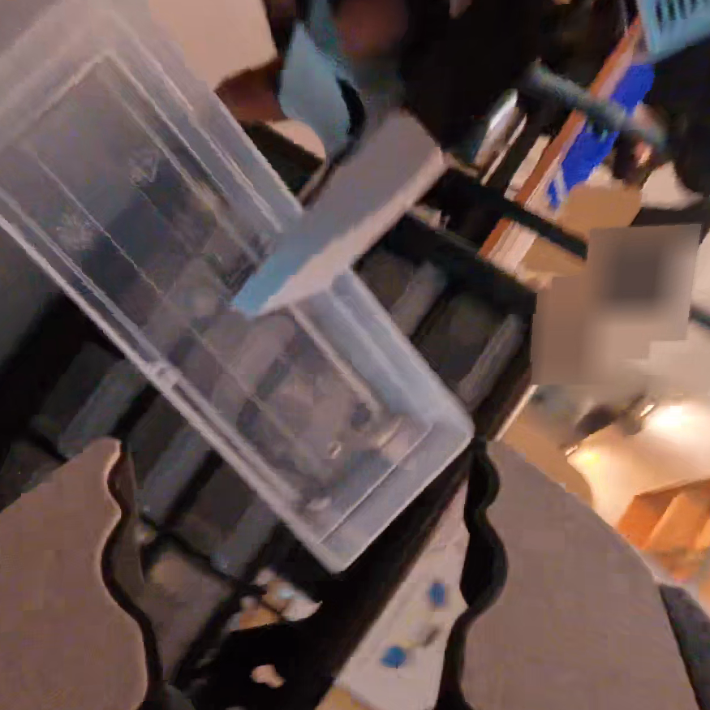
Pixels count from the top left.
From the camera, how far is point (377, 330)? No need to be exact.
18 centimetres
Looking at this photo, what's the depth of point (351, 496)? No need to be exact.
19 centimetres
What is the depth value of point (198, 566)? No need to be exact.
29 centimetres
